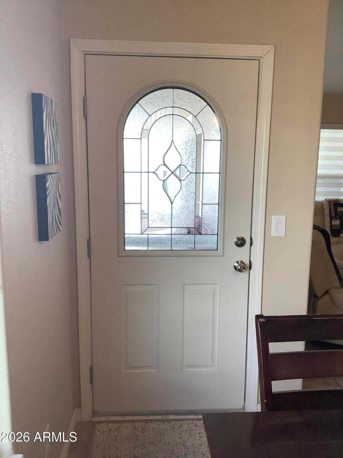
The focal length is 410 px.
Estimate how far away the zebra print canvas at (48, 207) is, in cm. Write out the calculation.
Opposite edges: (46, 173), (49, 240)
True size ≈ 28.1 cm
Apparent size = √((49 - 46)² + (240 - 173)²) = 67 px
Distance from the camera = focal length · true size / apparent size = 410 · 28.1 / 67 = 172.0 cm
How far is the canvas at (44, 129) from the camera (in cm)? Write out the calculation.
Opposite edges: (42, 93), (46, 164)
True size ≈ 29.0 cm
Apparent size = √((46 - 42)² + (164 - 93)²) = 71 px
Distance from the camera = focal length · true size / apparent size = 410 · 29.0 / 71 = 167.5 cm
